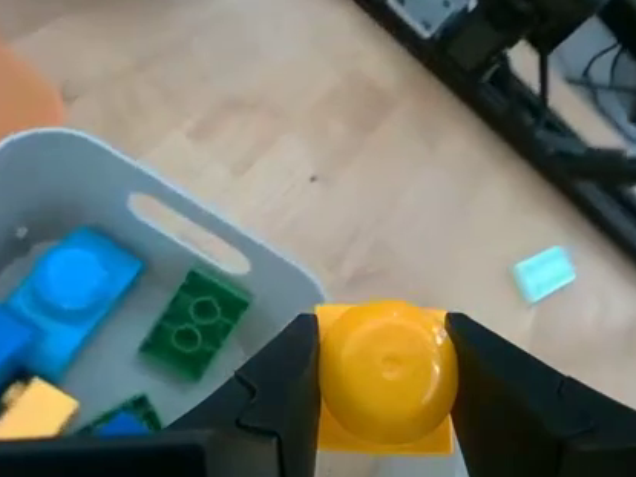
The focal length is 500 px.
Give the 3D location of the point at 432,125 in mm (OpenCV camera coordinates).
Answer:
(98, -96, 421)

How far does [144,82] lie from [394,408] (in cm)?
28.2

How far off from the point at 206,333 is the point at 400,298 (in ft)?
0.478

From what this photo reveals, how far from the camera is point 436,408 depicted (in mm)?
86

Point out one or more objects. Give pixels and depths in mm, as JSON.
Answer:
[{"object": "green brick", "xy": [195, 324], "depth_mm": 224}, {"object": "yellow brick", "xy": [377, 376], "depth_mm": 87}, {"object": "grey brick tray", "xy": [72, 158], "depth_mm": 193}]

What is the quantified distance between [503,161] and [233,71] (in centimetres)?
25.1

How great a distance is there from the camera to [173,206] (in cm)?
20.2

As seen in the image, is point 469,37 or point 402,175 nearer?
point 402,175

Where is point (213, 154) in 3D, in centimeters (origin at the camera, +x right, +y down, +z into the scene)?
(-6.4, -5.2, 30.9)

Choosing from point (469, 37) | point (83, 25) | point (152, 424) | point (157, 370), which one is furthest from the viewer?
point (469, 37)

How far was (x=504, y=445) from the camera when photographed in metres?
0.072

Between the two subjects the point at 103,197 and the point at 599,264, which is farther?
the point at 599,264

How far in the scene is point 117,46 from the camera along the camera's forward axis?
31.0cm

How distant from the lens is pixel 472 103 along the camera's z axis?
1.477ft

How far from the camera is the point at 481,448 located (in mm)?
81

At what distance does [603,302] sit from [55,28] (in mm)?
461

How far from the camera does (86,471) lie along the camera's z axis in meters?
0.036

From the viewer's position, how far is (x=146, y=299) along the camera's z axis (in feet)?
0.813
